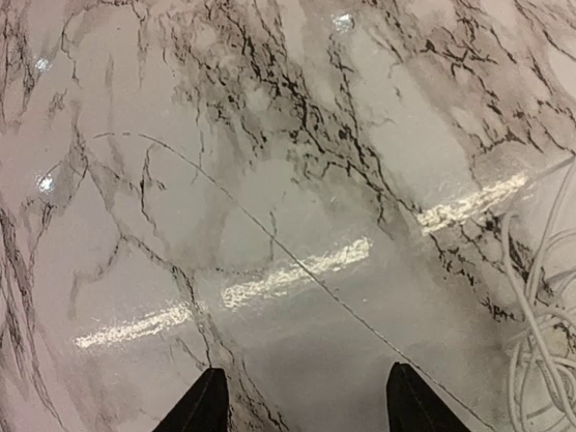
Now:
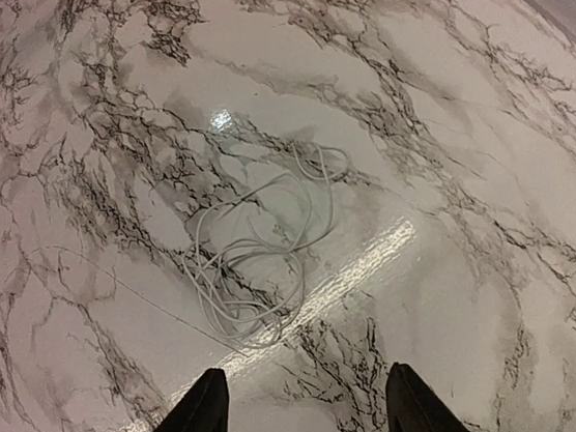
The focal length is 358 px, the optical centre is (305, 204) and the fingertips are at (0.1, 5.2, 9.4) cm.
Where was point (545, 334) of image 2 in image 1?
out of view
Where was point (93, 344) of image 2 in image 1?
[194, 355]
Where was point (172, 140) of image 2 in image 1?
out of view
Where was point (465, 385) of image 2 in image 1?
out of view
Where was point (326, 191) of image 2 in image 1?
out of view
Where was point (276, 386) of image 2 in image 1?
out of view
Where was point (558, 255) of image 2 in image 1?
out of view
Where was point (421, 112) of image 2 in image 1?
out of view
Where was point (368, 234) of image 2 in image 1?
out of view
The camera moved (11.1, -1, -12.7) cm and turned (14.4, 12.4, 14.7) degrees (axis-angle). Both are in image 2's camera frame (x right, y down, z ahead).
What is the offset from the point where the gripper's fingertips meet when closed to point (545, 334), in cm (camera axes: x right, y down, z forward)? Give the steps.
In image 1: out of view, so can't triangulate
Depth ~ 19.3 cm
Right of the camera ~ 16.2 cm
Down from the camera ~ 8.7 cm
From the fingertips = (right, down, depth) - fingertips = (16.2, 8.7, 19.3) - (0.1, 5.2, 9.4) = (16.1, 3.5, 9.9) cm
If I closed now, would that point be between the fingertips? no
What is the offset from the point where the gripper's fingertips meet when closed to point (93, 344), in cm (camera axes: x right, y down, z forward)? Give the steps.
In image 1: (194, 355)
Lens distortion: too large to triangulate
Depth ~ 21.8 cm
Right of the camera ~ -15.6 cm
Down from the camera ~ 10.3 cm
From the fingertips = (right, down, depth) - fingertips = (-15.6, 10.3, 21.8) - (0.1, 5.2, 9.4) = (-15.7, 5.1, 12.4) cm
If I closed now, would that point be between the fingertips? no
